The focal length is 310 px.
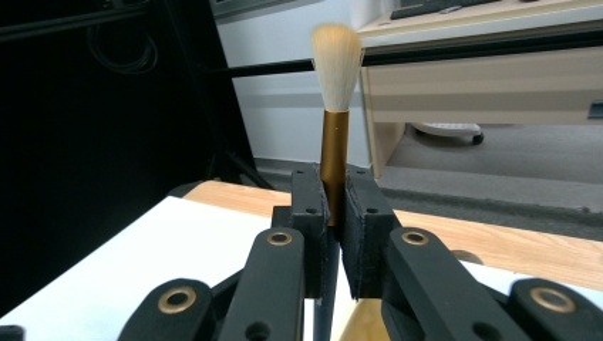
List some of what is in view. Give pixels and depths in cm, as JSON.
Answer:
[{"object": "brush", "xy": [334, 112], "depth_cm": 9.2}]

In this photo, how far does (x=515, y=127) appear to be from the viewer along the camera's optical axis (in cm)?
174.5

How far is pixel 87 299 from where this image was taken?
436 mm

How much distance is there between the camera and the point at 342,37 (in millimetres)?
83

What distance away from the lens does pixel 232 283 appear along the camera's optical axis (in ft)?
0.222

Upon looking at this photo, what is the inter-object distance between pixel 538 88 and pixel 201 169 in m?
1.558

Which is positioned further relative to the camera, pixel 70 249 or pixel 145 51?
pixel 145 51

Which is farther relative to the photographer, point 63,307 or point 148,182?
point 148,182

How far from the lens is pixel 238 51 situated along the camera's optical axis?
1570 millimetres

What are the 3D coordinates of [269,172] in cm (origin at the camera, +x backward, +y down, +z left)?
(-189.2, 1.5, 19.2)

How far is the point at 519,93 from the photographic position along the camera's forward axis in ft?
3.680

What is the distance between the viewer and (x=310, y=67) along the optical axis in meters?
1.108

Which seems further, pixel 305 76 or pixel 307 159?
pixel 307 159

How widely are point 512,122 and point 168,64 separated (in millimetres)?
1527

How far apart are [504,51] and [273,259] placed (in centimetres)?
95.2

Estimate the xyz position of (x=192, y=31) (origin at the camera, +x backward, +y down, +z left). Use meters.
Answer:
(-1.415, -0.636, 0.498)

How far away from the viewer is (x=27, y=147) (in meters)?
1.066

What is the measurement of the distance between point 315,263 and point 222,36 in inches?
66.50
